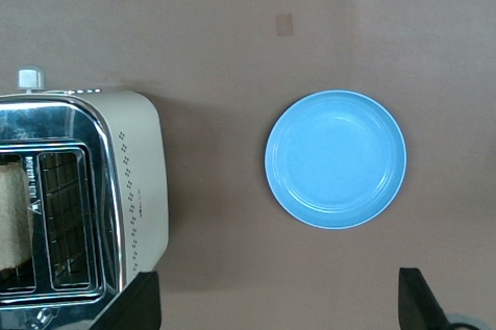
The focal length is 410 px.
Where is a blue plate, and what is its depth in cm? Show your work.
Position in the image: (336, 155)
Edges: (266, 159), (405, 159)
Size in pixels = 405 - 266 = 139 px
Real size ≈ 19.8 cm
Depth = focal length · real size / size in pixels = 410 · 19.8 / 139 = 58.4 cm
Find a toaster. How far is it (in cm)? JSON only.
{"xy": [88, 145], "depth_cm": 38.7}
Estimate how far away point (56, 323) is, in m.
0.407
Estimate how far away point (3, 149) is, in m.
0.379
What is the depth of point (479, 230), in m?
0.616
